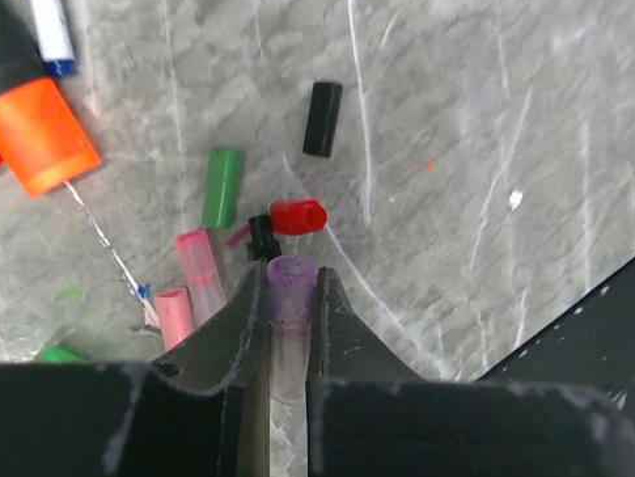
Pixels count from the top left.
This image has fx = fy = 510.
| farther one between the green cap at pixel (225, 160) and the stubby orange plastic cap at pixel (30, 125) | The green cap |
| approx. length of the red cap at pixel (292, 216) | 22 millimeters |
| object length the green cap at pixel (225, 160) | 31 millimeters |
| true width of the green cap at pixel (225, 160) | 13 millimeters |
